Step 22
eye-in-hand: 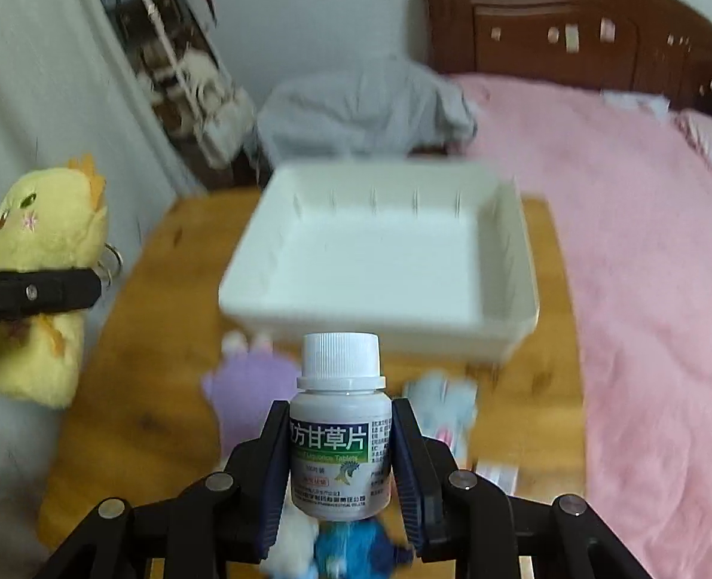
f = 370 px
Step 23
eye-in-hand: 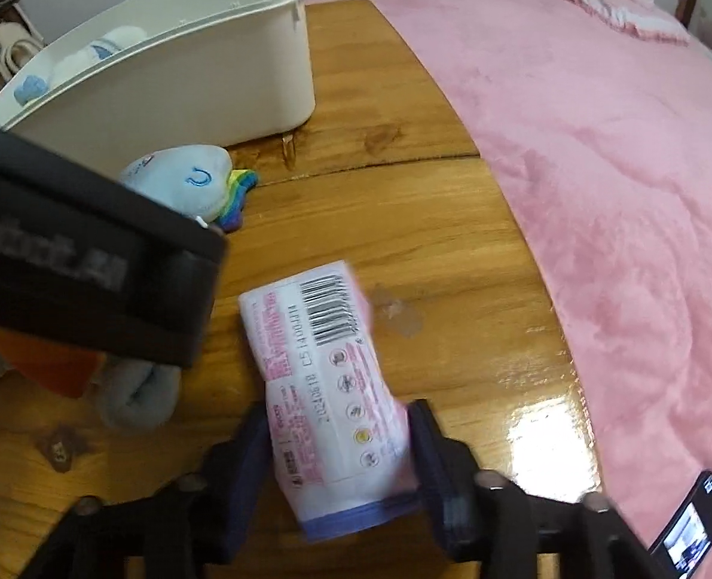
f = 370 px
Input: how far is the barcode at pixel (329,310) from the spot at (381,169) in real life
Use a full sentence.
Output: Measured point to point, the spot at (381,169) and the barcode at pixel (329,310) are 3.3 inches apart.
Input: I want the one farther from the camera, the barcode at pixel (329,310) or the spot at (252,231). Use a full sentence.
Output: Of the barcode at pixel (329,310) and the spot at (252,231), the camera is farther from the spot at (252,231).
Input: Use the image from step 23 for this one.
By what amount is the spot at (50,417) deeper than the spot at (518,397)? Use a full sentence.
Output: Along the optical axis, the spot at (50,417) lies beyond the spot at (518,397) by 1.0 inches.
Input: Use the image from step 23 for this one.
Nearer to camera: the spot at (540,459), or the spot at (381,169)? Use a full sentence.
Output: Of the spot at (540,459) and the spot at (381,169), the shallower in depth is the spot at (540,459).
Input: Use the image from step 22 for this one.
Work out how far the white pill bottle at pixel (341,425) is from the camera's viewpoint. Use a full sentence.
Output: Relative to the camera, the white pill bottle at pixel (341,425) sits at a depth of 3.7 inches.
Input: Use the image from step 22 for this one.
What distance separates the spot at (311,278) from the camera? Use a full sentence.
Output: Measured from the camera, the spot at (311,278) is 19.7 inches away.
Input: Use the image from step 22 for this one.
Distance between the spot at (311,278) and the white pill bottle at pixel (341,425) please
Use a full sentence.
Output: As the crow flies, the spot at (311,278) to the white pill bottle at pixel (341,425) is 16.3 inches.
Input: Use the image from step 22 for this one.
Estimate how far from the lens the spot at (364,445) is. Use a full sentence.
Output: The spot at (364,445) lies at roughly 3.7 inches from the camera.
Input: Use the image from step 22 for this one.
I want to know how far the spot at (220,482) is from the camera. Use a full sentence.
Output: The camera sees the spot at (220,482) at a depth of 2.7 inches.
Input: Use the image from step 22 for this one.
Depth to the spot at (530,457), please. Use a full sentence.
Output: The camera is separated from the spot at (530,457) by 11.5 inches.
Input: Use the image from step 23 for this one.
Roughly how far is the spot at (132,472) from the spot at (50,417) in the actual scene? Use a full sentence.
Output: The direct distance between the spot at (132,472) and the spot at (50,417) works out to 2.9 inches.
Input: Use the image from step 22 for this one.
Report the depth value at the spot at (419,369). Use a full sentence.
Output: Relative to the camera, the spot at (419,369) sits at a depth of 15.1 inches.
